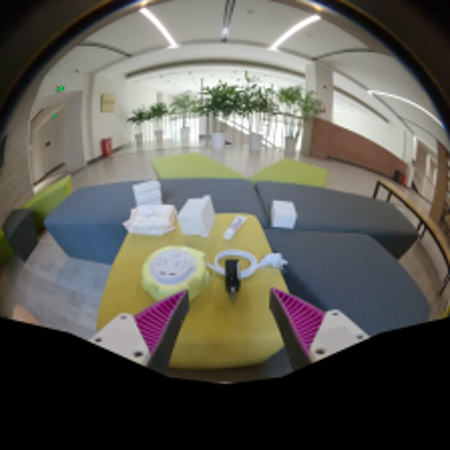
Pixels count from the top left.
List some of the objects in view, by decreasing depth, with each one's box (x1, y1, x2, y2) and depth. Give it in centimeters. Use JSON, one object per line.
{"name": "potted plant", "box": [171, 90, 197, 141], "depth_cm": 484.9}
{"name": "potted plant", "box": [147, 102, 169, 143], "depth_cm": 483.2}
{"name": "potted plant", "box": [127, 106, 147, 145], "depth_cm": 481.3}
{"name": "red fire extinguisher", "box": [100, 139, 113, 157], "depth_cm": 385.5}
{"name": "potted plant", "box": [239, 72, 277, 151], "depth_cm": 327.2}
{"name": "potted plant", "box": [197, 80, 239, 149], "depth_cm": 319.2}
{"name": "potted plant", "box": [277, 86, 301, 153], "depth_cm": 318.3}
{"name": "green ottoman", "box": [249, 159, 327, 187], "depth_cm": 126.5}
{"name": "green ottoman", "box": [151, 153, 245, 179], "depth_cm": 125.6}
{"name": "dark blue ottoman", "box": [255, 183, 418, 259], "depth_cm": 73.4}
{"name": "white tissue pack", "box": [133, 181, 163, 207], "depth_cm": 64.3}
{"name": "dark blue ottoman", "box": [44, 179, 267, 265], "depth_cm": 63.8}
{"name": "white box", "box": [271, 201, 297, 229], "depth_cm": 59.8}
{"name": "white tube", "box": [223, 215, 247, 239], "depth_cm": 53.2}
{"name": "white tissue pack", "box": [123, 205, 177, 235], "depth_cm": 48.3}
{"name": "white box", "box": [177, 195, 215, 237], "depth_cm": 45.0}
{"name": "white cable", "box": [207, 249, 287, 279], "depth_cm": 39.5}

